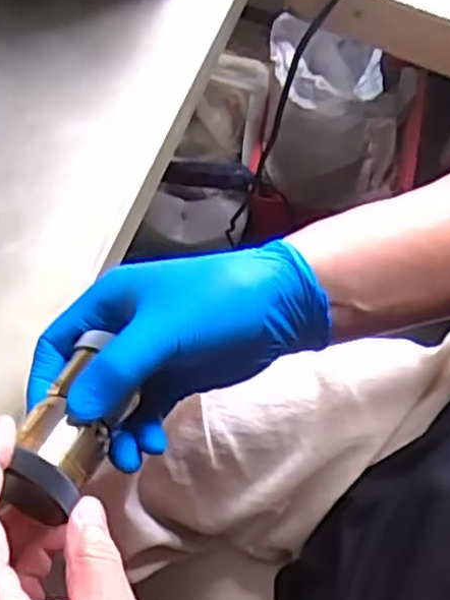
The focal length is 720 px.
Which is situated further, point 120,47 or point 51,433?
point 120,47

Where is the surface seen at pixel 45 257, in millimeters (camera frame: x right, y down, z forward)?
(-108, -25, 424)

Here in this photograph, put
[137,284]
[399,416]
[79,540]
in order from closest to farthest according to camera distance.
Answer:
1. [79,540]
2. [137,284]
3. [399,416]

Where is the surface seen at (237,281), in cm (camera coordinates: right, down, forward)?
(0.5, -0.9, 34.7)

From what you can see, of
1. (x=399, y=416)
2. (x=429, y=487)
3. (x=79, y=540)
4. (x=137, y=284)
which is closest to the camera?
(x=79, y=540)

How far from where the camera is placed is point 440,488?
0.389 meters

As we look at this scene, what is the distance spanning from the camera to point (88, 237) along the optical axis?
1.446 ft

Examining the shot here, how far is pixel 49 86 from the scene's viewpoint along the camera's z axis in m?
0.466

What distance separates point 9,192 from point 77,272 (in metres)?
0.068

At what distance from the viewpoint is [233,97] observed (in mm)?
1209

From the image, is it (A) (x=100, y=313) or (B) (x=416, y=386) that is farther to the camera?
(B) (x=416, y=386)

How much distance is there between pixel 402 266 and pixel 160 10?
0.262 meters

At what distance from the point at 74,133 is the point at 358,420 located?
0.255 metres

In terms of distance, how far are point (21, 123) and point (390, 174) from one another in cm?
79.7

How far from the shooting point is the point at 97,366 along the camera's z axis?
318 mm

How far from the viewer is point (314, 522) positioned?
0.459 metres

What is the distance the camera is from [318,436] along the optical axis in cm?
44.3

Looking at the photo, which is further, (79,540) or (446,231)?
(446,231)

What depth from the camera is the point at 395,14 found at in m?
0.511

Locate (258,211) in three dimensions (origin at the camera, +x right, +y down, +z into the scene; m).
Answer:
(0.046, -0.129, 1.058)

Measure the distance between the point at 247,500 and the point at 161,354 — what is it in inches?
6.54

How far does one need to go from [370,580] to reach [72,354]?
206mm

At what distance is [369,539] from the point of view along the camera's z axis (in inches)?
16.41
